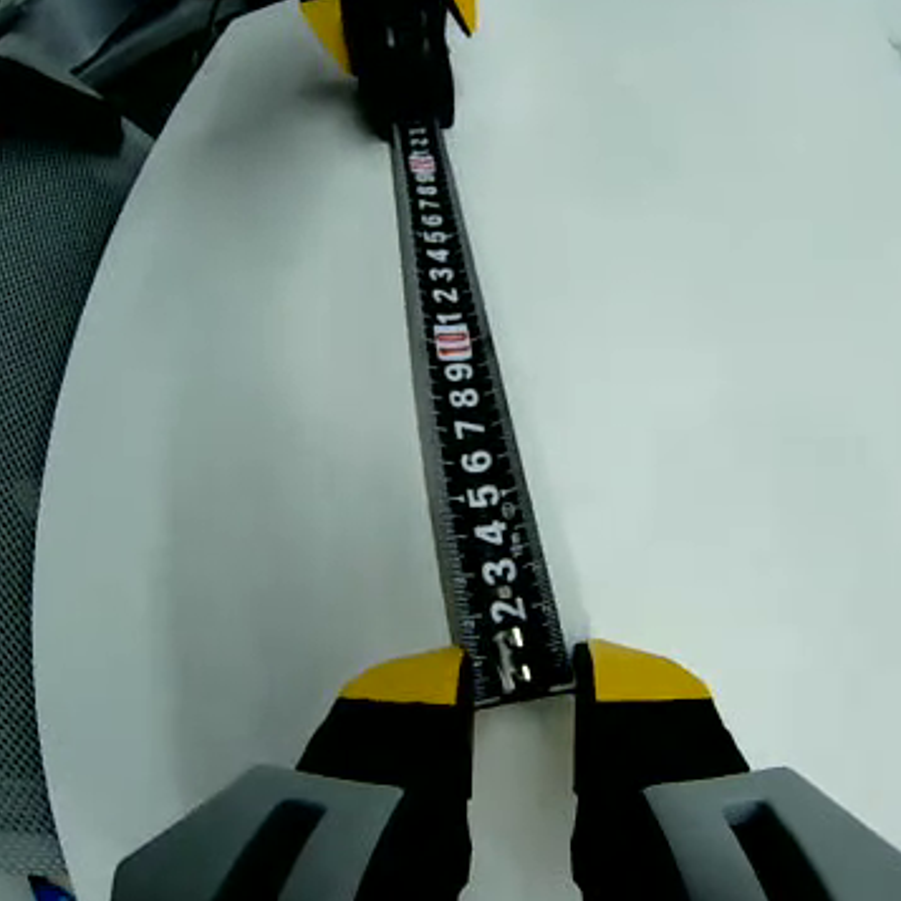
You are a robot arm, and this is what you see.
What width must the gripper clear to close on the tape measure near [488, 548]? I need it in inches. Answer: 1.0
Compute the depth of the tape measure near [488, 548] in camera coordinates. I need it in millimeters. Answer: 127
